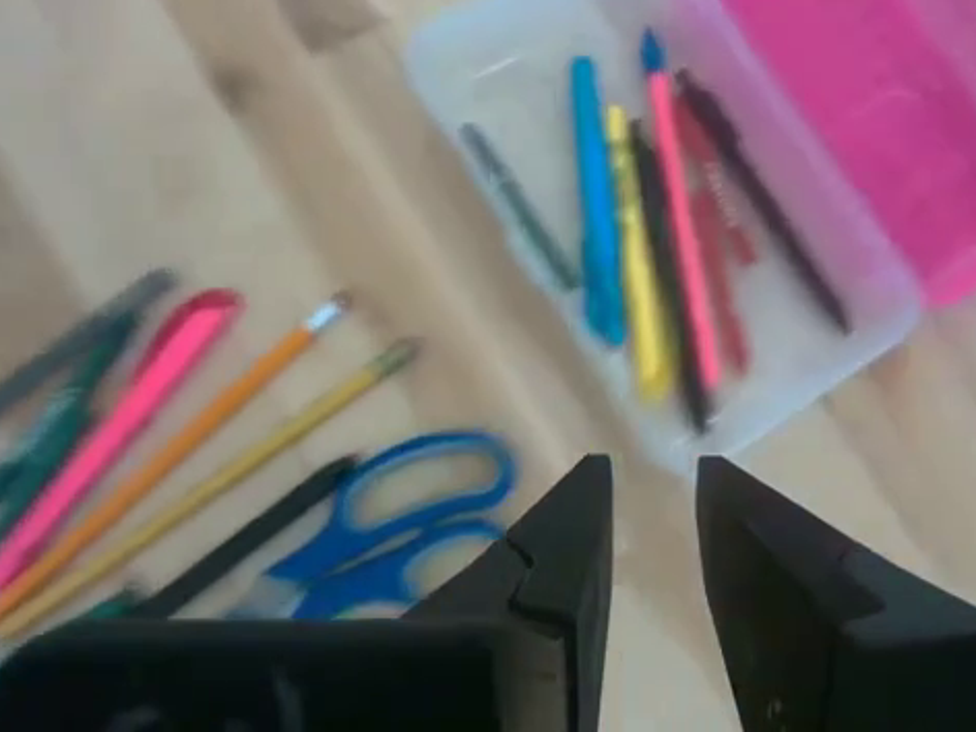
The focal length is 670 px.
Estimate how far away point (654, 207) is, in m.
0.299
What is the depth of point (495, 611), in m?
0.059
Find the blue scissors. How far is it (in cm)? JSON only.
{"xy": [311, 582], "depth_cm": 25.4}
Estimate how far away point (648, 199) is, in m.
0.299
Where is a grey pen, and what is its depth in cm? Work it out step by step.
Pixel: (472, 135)
Edge pixels: (465, 124), (574, 287)
Span in pixels = sqrt((574 - 465)^2 + (287 - 124)^2) = 196 px
True span ≈ 8.8 cm
Distance = focal length * true span / span in pixels = 670 * 8.8 / 196 = 30.1 cm
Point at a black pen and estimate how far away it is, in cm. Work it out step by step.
Pixel: (697, 100)
Edge pixels: (680, 70), (850, 330)
Span in pixels = sqrt((850 - 680)^2 + (330 - 70)^2) = 311 px
True span ≈ 14.4 cm
Distance = focal length * true span / span in pixels = 670 * 14.4 / 311 = 31.0 cm
